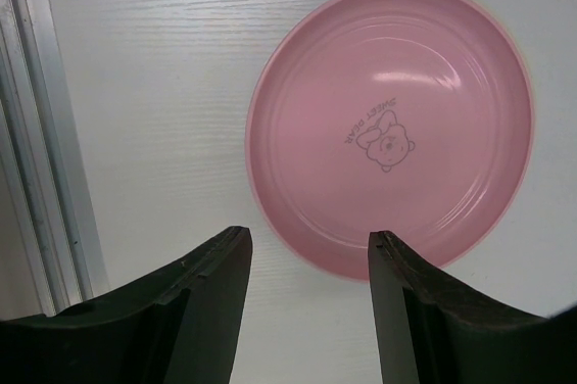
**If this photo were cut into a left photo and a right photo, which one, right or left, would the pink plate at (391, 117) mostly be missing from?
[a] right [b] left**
b

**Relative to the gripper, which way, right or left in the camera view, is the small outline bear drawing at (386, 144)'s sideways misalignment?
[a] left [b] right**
b

